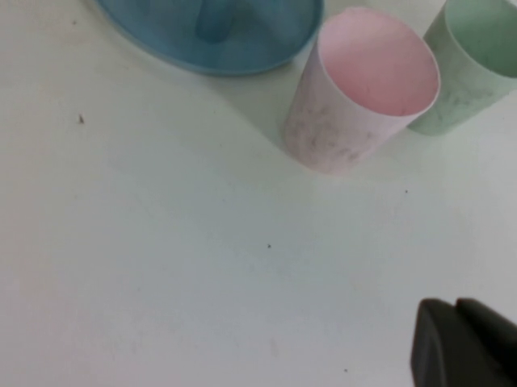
Quick check: width of the cup at (370, 78) (cm)? Reply in plain English. Answer: Around 6.7 cm, I'd say.
Determine the length of the cup at (370, 78). Use cm. Reply in plain English. Answer: I'd guess 10.4 cm.
At what distance from the camera does the cup at (370, 78) appear (cm)? Reply in plain English. Answer: Roughly 33.1 cm from the viewpoint.
